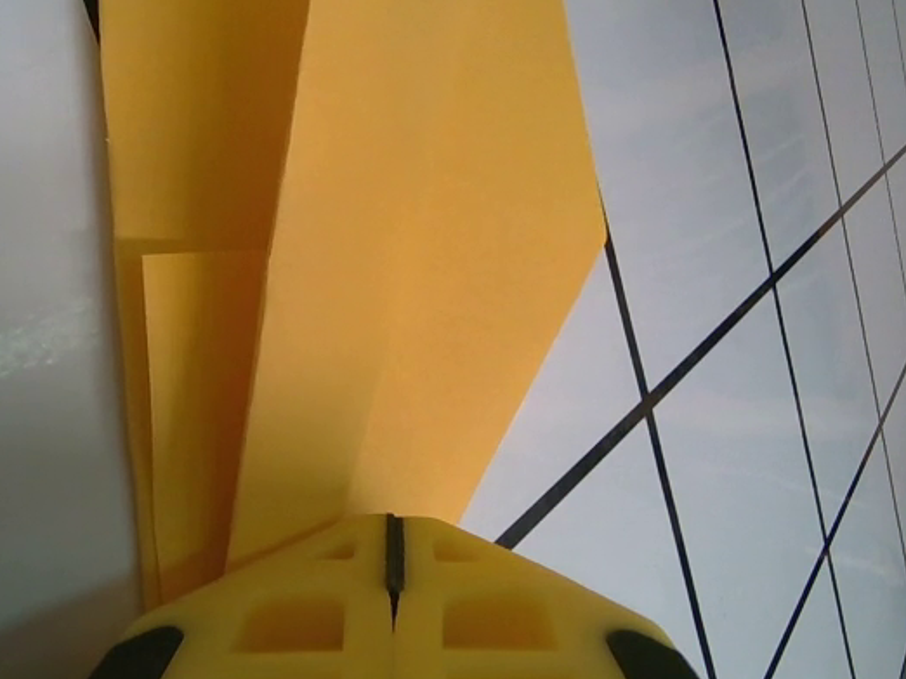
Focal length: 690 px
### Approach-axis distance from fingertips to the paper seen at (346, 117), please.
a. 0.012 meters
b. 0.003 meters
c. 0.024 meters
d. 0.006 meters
c.

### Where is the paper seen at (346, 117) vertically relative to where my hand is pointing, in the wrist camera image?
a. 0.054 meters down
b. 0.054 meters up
b.

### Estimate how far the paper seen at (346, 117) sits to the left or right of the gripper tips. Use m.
0.007 meters left

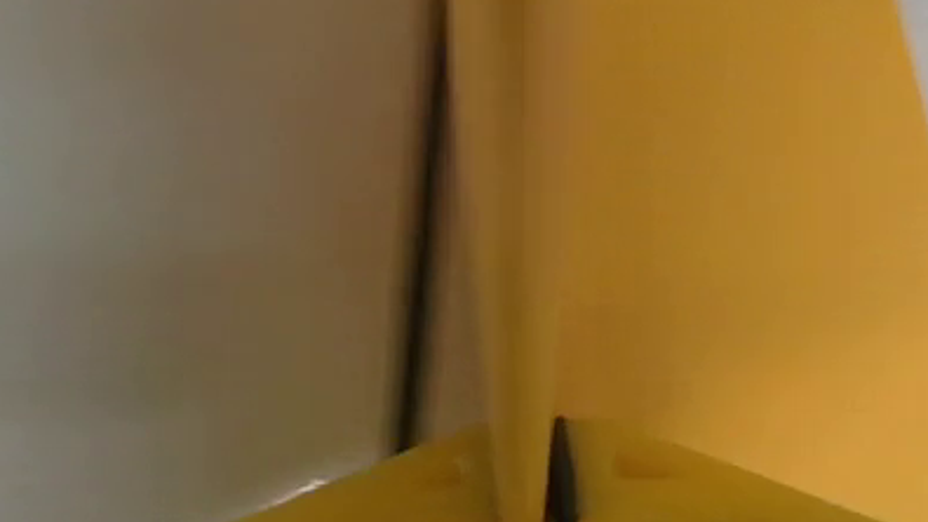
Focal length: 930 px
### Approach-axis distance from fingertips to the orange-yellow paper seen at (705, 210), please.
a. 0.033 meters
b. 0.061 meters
a.

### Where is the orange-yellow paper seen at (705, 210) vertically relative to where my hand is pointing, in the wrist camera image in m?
0.010 meters up

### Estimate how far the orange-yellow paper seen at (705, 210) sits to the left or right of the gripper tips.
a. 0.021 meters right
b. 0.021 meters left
a.

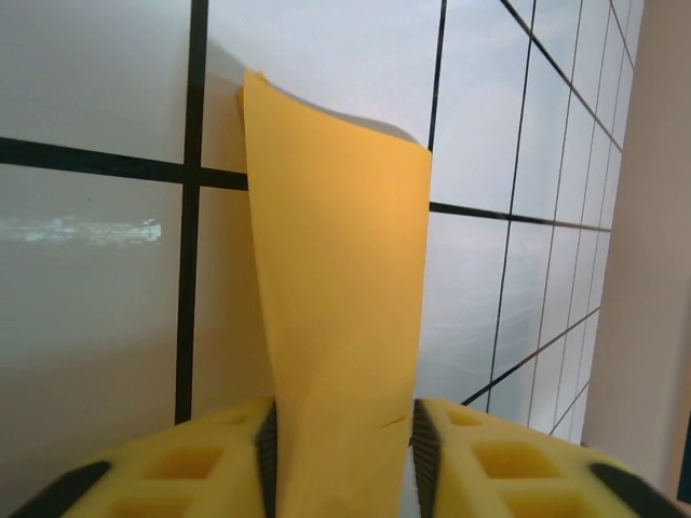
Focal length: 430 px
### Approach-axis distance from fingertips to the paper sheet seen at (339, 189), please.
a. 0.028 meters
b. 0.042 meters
b.

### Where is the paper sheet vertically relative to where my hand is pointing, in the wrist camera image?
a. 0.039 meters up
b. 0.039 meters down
a.

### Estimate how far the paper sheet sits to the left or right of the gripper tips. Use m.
0.003 meters left

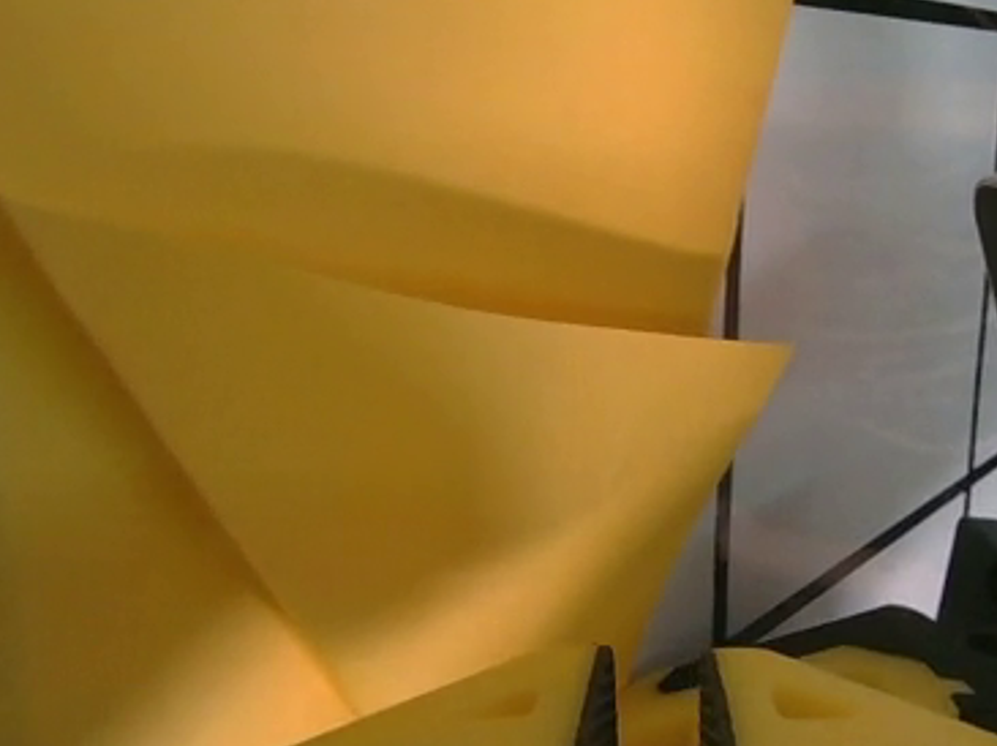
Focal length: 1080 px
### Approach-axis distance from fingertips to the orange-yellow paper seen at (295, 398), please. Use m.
0.013 meters

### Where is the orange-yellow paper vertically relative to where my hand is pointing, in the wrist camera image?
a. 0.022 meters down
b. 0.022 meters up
b.

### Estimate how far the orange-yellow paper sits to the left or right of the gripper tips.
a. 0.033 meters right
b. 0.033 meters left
b.

